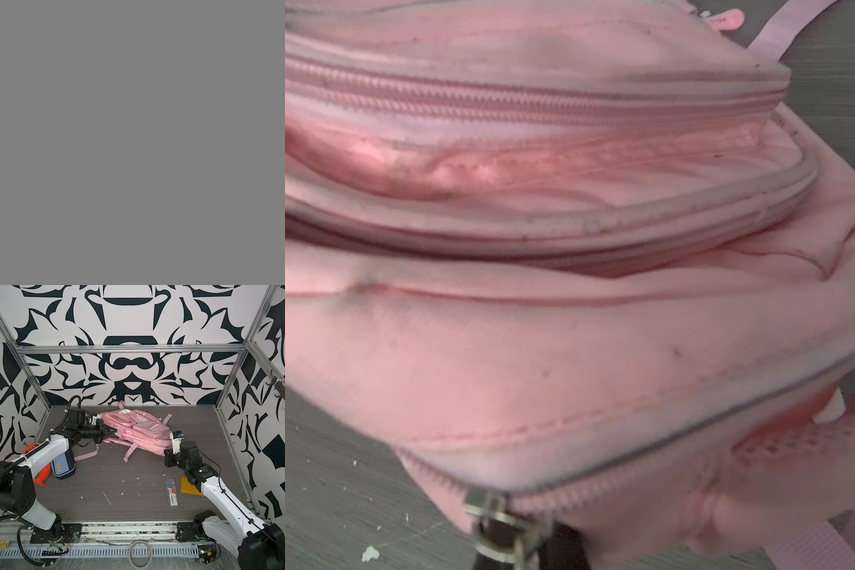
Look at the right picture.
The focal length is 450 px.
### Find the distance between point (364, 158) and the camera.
About 0.106m from the camera.

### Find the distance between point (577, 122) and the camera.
About 0.110m from the camera.

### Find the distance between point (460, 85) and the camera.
About 0.099m from the camera.

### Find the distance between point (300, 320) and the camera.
About 0.078m from the camera.

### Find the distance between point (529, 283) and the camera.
About 0.093m from the camera.

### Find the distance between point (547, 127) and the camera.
About 0.109m from the camera.

